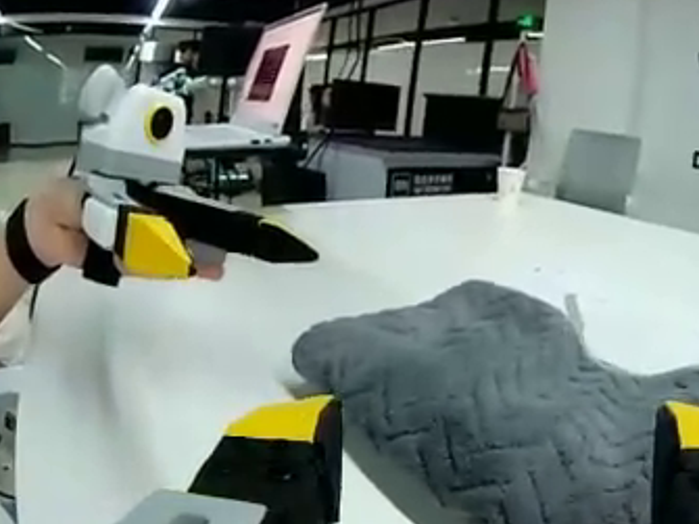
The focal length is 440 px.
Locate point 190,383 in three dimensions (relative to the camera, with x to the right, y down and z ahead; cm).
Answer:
(-12.0, 8.8, 30.1)

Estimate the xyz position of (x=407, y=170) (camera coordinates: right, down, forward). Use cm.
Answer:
(32.6, -51.9, 245.4)

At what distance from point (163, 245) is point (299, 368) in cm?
13.4

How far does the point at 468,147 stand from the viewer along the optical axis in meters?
3.059

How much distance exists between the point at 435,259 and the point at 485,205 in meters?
0.443

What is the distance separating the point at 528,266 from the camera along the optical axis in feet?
1.874

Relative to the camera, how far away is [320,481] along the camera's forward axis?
81 millimetres

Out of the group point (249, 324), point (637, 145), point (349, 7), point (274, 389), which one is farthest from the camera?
point (349, 7)

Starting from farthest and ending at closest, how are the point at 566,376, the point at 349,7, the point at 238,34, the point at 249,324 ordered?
1. the point at 349,7
2. the point at 238,34
3. the point at 249,324
4. the point at 566,376

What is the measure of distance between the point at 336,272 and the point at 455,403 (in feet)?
1.108

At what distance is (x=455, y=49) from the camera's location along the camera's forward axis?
400.2 cm

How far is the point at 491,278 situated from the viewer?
0.522 m

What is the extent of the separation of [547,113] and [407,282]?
8.281ft

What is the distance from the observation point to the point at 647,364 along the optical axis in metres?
0.315

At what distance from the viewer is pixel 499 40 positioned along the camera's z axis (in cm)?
354.8

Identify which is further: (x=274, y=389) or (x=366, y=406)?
(x=274, y=389)

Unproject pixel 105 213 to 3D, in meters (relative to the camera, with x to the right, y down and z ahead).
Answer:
(-0.138, -0.020, 0.217)

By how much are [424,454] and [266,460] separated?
0.132 meters

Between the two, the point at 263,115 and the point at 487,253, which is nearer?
the point at 487,253

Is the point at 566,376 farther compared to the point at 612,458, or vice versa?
the point at 566,376

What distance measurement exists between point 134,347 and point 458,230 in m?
0.562

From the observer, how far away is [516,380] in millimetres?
213

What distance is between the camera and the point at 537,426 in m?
0.179
